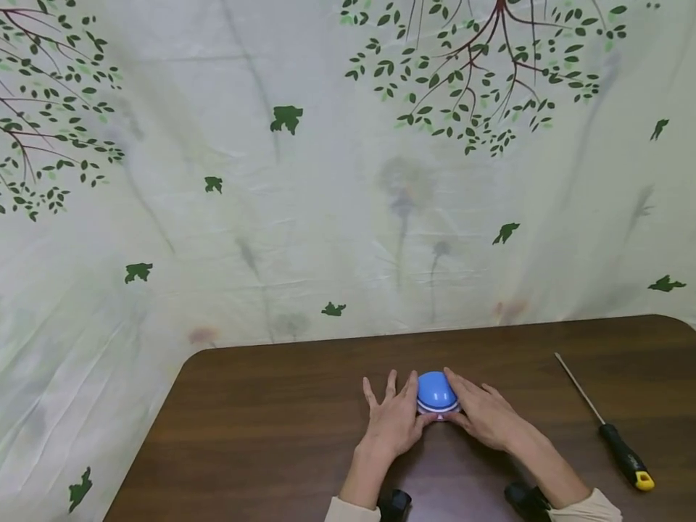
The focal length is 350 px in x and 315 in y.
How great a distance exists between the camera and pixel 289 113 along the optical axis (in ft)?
1.453

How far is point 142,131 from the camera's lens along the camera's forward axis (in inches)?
18.34

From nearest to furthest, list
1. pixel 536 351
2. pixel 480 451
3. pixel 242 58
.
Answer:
pixel 242 58
pixel 480 451
pixel 536 351

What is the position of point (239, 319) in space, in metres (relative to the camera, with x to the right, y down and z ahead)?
(-0.216, 0.131, 0.703)

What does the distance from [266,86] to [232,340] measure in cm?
56.0

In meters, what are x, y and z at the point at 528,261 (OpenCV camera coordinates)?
(0.312, 0.000, 0.593)

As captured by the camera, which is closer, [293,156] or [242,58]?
[242,58]

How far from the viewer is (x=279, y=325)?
28.50 inches

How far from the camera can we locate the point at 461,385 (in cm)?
53.8

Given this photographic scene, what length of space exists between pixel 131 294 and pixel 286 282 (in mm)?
267

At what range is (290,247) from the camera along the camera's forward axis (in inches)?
22.91

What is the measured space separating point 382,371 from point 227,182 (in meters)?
0.464

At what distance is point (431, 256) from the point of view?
0.586m

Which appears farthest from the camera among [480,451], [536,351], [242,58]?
[536,351]

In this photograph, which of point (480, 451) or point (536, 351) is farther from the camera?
point (536, 351)

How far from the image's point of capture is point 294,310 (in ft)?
2.269

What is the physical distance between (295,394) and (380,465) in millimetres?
258

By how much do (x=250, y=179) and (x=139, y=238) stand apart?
0.228 metres

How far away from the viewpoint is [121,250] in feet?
1.905

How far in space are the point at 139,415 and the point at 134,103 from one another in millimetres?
556

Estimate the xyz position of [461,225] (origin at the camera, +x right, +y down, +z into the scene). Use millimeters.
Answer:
(177, -62, 537)

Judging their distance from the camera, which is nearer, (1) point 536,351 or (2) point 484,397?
(2) point 484,397

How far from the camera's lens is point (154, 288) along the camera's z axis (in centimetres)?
64.7
